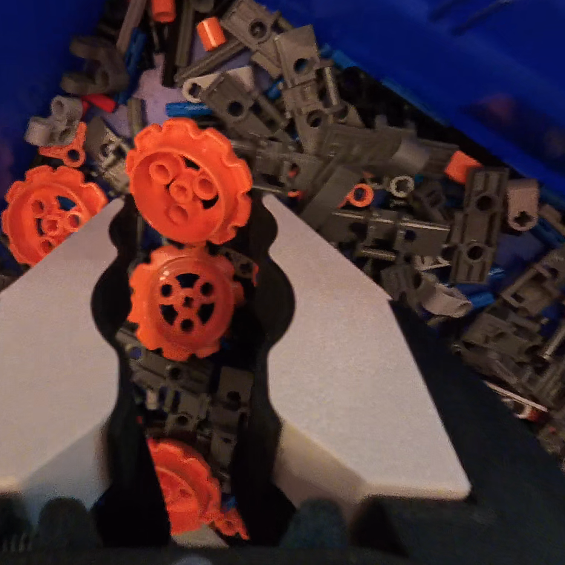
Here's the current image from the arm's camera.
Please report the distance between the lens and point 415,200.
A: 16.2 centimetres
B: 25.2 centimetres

A

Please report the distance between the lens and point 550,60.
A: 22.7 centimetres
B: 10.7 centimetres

B

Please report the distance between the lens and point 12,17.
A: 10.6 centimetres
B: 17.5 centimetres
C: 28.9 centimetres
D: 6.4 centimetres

A

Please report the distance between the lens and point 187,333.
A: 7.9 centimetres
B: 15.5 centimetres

B

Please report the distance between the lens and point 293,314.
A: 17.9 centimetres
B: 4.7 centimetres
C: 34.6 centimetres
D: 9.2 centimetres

D

